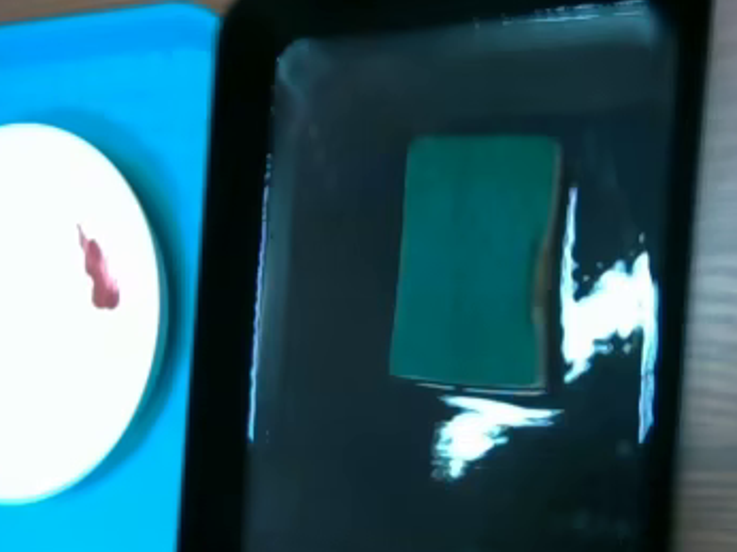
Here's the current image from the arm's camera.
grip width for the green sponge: 56 millimeters.
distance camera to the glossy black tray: 292 millimeters.
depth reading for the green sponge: 258 millimeters.
